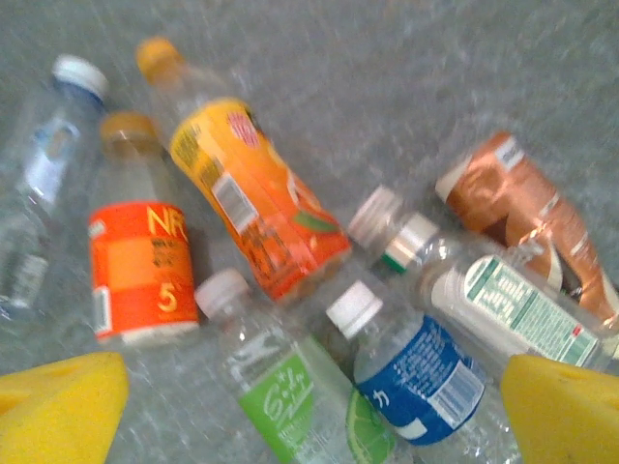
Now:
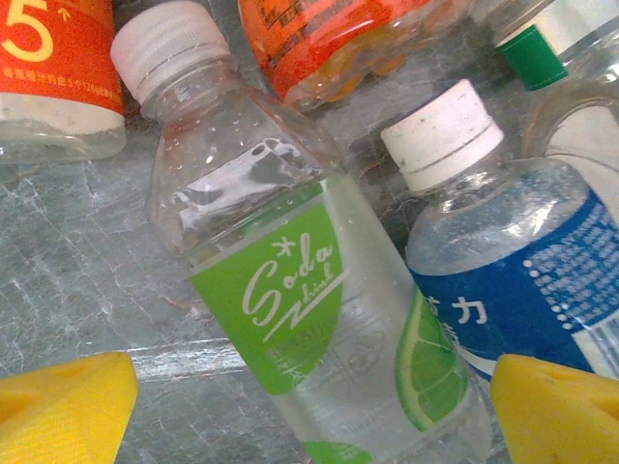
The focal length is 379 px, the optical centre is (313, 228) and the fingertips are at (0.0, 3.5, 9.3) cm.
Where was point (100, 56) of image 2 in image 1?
[190, 299]
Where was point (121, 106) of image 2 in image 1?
[197, 318]
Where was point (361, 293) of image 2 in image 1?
[322, 395]
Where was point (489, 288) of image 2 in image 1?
[384, 383]
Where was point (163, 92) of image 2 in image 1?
[219, 310]
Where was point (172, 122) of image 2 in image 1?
[224, 324]
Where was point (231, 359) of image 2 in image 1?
out of view
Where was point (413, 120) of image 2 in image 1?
[335, 305]
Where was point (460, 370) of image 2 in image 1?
[387, 435]
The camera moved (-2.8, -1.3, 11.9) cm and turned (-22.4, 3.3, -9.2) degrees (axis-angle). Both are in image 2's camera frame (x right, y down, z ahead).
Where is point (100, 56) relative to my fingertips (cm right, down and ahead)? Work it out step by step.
In image 1: (190, 299)
Lens distortion: small
Corrected for the turn = (190, 299) rotated by (22.4, -3.3, 9.2) degrees = (165, 126)
Disparity in y = 126 - 56 = 70 px
Pixels from centre = 126 - 228 = -102 px
Depth = (focal length * move down - pixels from centre * move ahead) / disparity = (379 * (-1.3) - (-102) * 11.9) / 70 = (-492.7 - (-1213.8)) / 70 = 721.1 / 70 = 10.3 cm
Right of the camera = (x - centre x) * depth / focal length = (100 - 313) * 10.3 / 379 = -5.8 cm
Down from the camera = (y - centre y) * depth / focal length = (56 - 228) * 10.3 / 379 = -4.7 cm
From the fingertips = (right, down, depth) - fingertips = (-5.8, -4.7, 10.3) - (0.0, 3.5, 9.3) = (-5.8, -8.2, 1.0) cm
Between the fingers? no
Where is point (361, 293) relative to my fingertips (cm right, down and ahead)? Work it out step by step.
In image 1: (322, 395)
Lens distortion: small
Corrected for the turn = (322, 395) rotated by (22.4, -3.3, 9.2) degrees = (287, 235)
Disparity in x = 287 - 361 = -74 px
Pixels from centre = 287 - 313 = -26 px
Depth = (focal length * move right - pixels from centre * move ahead) / disparity = (379 * (-2.8) - (-26) * 11.9) / (-74) = (-1061.2 - (-309.4)) / (-74) = -751.8 / (-74) = 10.2 cm
Right of the camera = (x - centre x) * depth / focal length = (361 - 313) * 10.2 / 379 = 1.3 cm
Down from the camera = (y - centre y) * depth / focal length = (293 - 228) * 10.2 / 379 = 1.7 cm
From the fingertips = (right, down, depth) - fingertips = (1.3, 1.7, 10.2) - (0.0, 3.5, 9.3) = (1.3, -1.8, 0.9) cm
Between the fingers? maybe
